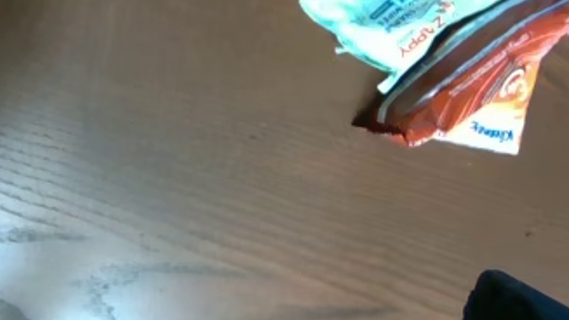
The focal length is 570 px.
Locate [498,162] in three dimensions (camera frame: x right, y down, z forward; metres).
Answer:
(0.147, 0.000, 0.426)

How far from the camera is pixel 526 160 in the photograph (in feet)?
1.422

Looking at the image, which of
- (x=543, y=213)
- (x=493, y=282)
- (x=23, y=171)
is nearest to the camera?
(x=493, y=282)

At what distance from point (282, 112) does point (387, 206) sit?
0.330 feet

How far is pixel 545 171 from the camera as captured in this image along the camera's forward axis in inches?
17.33

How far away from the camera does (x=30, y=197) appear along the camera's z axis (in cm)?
33.0

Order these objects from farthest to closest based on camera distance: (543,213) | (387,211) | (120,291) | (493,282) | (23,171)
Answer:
(543,213)
(387,211)
(120,291)
(23,171)
(493,282)

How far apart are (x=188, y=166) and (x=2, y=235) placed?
0.122 meters

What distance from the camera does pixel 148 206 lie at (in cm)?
35.4

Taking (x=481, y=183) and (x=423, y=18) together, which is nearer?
(x=423, y=18)

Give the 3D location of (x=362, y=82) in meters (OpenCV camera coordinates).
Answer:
(0.050, -0.052, 0.381)

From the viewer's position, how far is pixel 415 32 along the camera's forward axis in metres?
0.343

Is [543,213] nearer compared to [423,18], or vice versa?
[423,18]

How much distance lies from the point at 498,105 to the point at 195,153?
0.191m

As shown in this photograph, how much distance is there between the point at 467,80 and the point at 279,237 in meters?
0.153

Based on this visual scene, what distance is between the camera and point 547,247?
1.492 ft

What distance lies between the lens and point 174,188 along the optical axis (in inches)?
14.06

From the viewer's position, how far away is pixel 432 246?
0.424 m

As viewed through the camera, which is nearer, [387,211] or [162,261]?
[162,261]

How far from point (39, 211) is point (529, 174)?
33.9 centimetres

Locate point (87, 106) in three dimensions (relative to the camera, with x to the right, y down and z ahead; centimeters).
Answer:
(-12.0, -3.2, 32.9)

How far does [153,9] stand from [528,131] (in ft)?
0.905

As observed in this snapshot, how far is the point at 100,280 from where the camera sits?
35.5 centimetres
